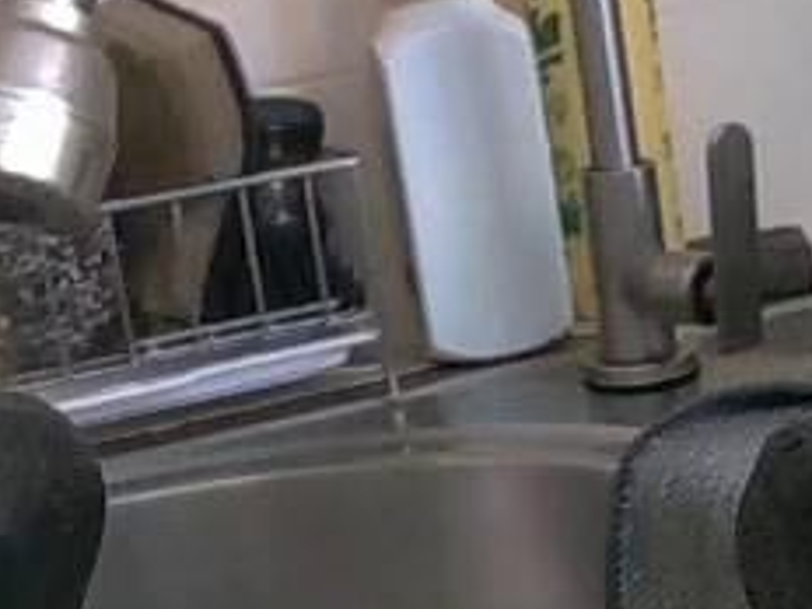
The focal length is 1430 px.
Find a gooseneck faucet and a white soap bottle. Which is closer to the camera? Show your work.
Gooseneck faucet: at (19, 117), depth ≈ 28.6 cm
White soap bottle: at (453, 50), depth ≈ 50.9 cm
Comparison: 28.6 < 50.9
Closer to the camera: gooseneck faucet
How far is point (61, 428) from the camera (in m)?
0.10
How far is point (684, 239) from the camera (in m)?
0.60
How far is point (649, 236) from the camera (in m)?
0.47
